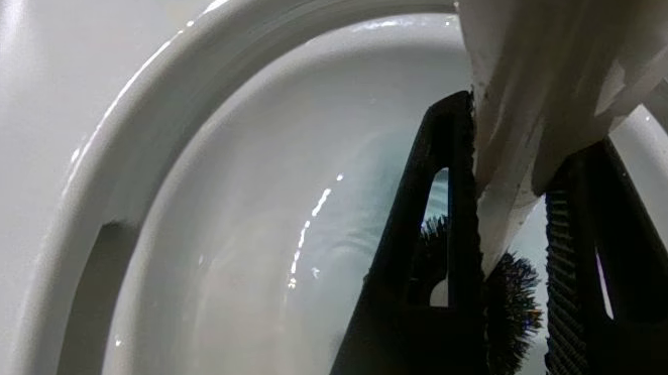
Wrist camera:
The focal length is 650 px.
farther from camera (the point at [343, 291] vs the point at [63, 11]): the point at [343, 291]
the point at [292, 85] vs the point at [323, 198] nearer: the point at [292, 85]
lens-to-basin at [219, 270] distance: 360 millimeters
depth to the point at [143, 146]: 284 millimeters
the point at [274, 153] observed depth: 355 millimeters
